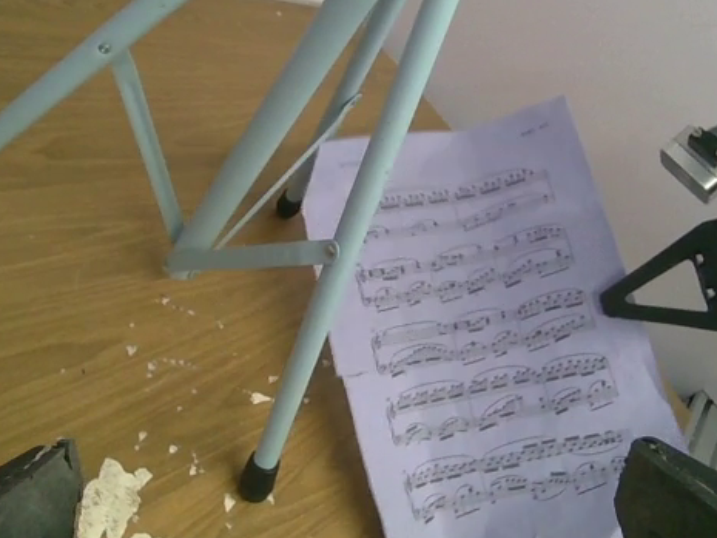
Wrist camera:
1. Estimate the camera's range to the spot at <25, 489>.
7.9 centimetres
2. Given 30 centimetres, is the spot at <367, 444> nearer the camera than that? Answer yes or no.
no
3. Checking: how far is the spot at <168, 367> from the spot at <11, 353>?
8.5 centimetres
